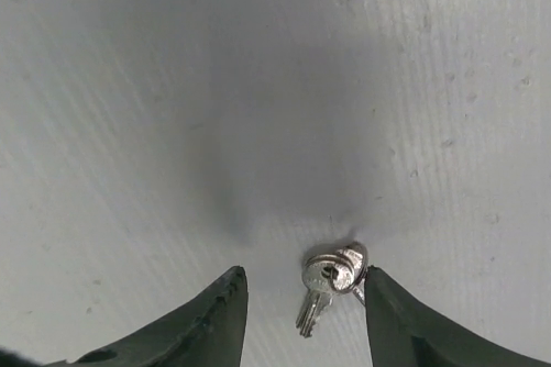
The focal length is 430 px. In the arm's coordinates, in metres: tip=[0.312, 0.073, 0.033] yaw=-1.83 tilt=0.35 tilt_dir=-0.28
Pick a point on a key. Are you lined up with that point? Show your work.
Key: at (327, 271)
Where the gripper would land: (306, 250)
Error right in the image: about 0.008 m
Error up in the image: about -0.007 m
Image right, in the arm's axes = (cos(yaw), sin(yaw)) = (cos(-1.83), sin(-1.83)) = (-0.256, -0.967)
Image up, in the arm's axes = (-sin(yaw), cos(yaw)) = (0.967, -0.256)
Move = error right * image right + error up * image up = 0.008 * (-0.256, -0.967) + (-0.007) * (0.967, -0.256) = (-0.009, -0.006) m
Target = tip + move = (0.312, 0.073) + (-0.009, -0.006) = (0.303, 0.067) m
Length of the move = sqrt((-0.009)^2 + (-0.006)^2) = 0.011 m
Lined up (within 0.02 m)? 0.011 < 0.02, so yes
